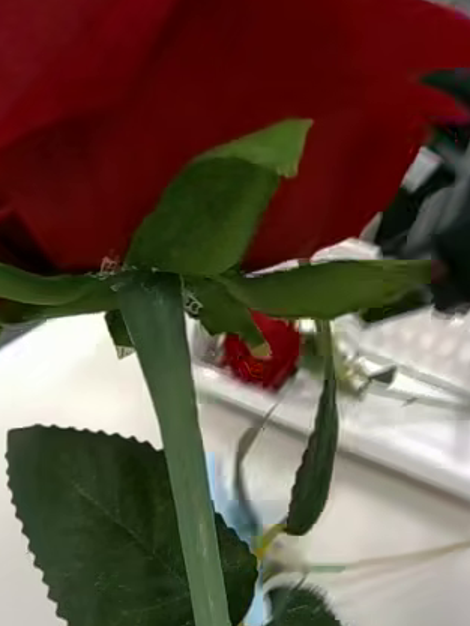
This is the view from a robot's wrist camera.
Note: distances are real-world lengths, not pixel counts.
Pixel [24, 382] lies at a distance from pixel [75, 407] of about 6.1 centimetres.
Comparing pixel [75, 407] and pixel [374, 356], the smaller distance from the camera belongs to pixel [75, 407].
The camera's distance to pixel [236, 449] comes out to 53.6 centimetres.
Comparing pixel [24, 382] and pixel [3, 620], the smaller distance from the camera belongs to pixel [3, 620].
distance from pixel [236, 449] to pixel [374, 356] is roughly 25.7 centimetres
